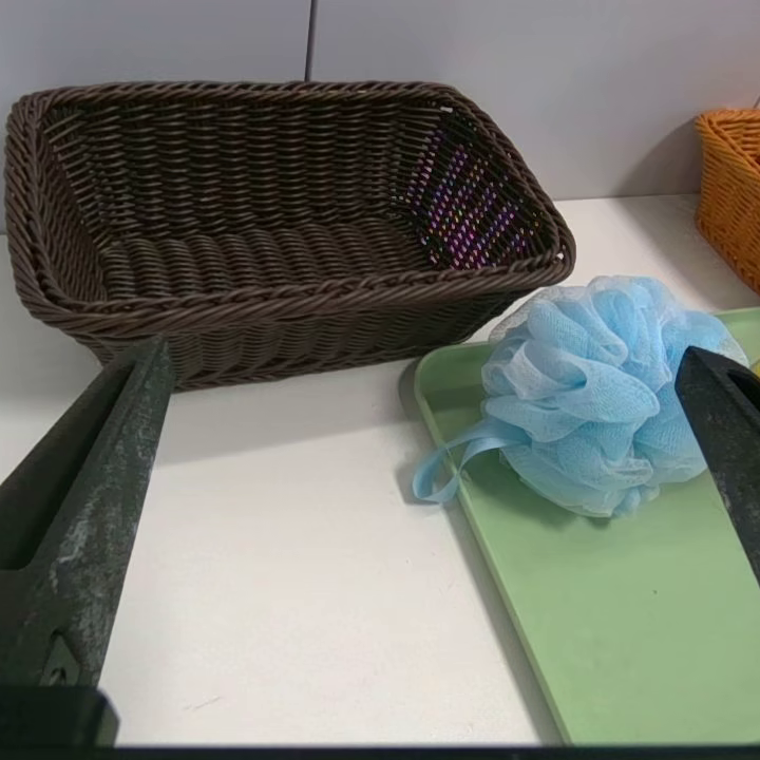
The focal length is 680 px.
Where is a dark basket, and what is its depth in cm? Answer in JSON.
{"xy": [303, 225], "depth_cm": 50.0}
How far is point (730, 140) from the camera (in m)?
0.54
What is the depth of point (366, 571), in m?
0.35
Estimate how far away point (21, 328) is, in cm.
41.5
